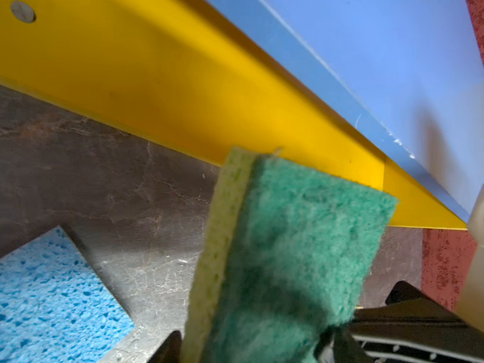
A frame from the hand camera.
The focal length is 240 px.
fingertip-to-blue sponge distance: 12.5 cm
